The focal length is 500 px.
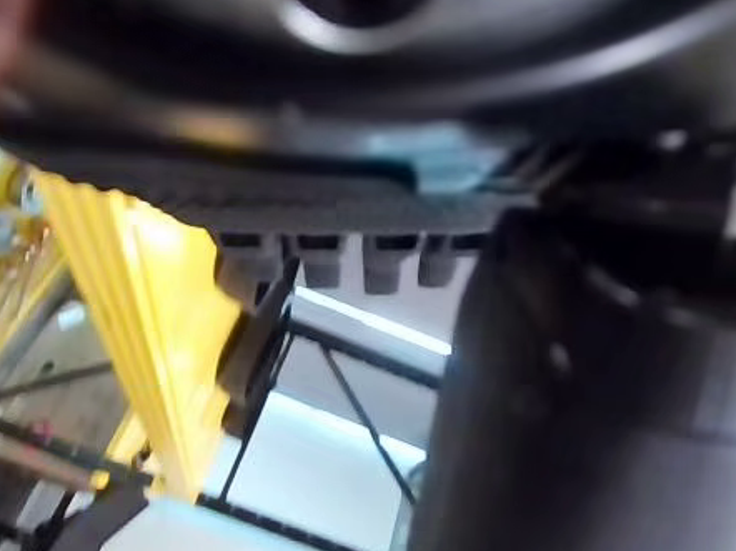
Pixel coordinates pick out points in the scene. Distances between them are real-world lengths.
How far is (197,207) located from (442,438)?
0.04 meters

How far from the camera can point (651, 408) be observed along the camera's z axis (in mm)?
43

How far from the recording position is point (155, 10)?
44mm

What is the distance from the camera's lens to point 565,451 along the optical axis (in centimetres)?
4.6

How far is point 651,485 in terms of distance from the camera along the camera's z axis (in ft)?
0.14

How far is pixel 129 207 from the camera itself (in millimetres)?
277

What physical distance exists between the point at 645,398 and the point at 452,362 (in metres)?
0.02

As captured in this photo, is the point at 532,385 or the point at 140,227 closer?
the point at 532,385

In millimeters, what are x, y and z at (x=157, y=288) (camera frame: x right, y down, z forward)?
(-154, 10, 362)

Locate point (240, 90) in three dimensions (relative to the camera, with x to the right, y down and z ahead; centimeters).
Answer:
(-1.2, -1.7, 4.8)

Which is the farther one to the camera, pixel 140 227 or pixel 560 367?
pixel 140 227

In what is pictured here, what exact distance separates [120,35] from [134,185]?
2.0cm

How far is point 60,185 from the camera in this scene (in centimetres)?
26.5

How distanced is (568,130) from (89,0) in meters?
0.04

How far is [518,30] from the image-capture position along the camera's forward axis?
45 millimetres

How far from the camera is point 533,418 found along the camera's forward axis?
48 mm

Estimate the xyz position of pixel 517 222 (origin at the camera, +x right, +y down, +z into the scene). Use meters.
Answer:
(0.016, -0.005, 0.054)

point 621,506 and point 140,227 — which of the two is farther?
point 140,227

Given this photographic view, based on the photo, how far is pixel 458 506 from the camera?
0.183 feet

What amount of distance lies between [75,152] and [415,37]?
0.04 meters
